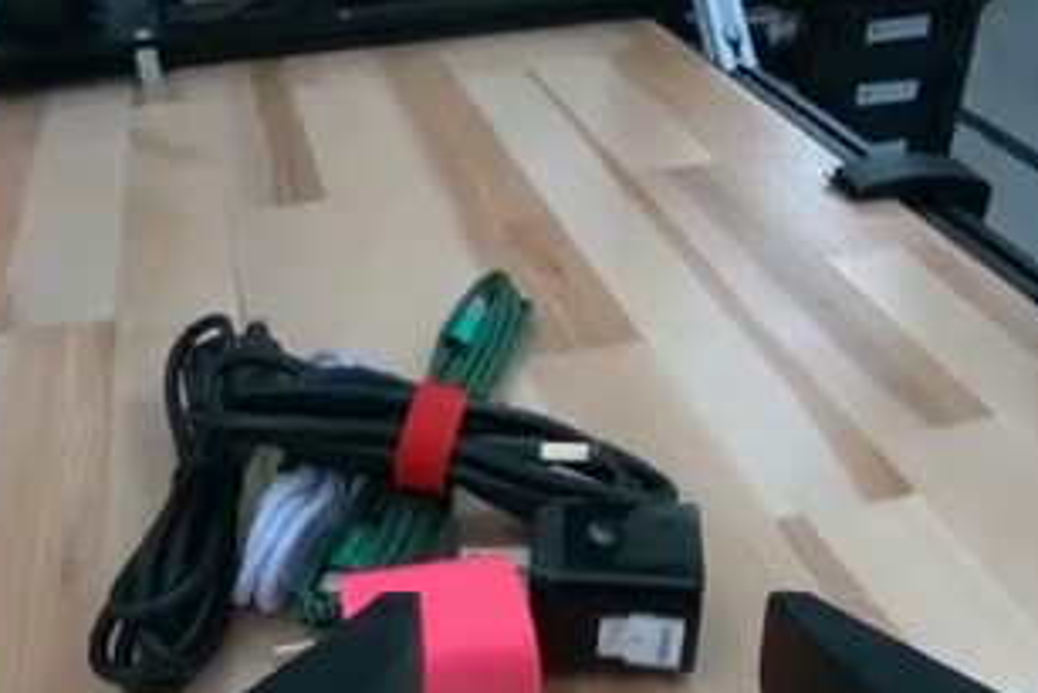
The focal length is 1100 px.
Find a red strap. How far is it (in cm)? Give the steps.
Location: (424, 441)
Opposite edges: (416, 490), (443, 382)
Apparent span = sqrt((443 - 416)**2 + (490 - 382)**2) = 111 px
Physical span ~ 2.9 cm
Distance = focal length * physical span / apparent span = 1100 * 2.9 / 111 = 28.7 cm
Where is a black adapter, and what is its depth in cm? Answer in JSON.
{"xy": [620, 586], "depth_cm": 24.1}
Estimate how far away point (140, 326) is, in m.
0.394
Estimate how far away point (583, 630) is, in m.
0.246
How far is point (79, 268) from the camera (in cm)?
43.0
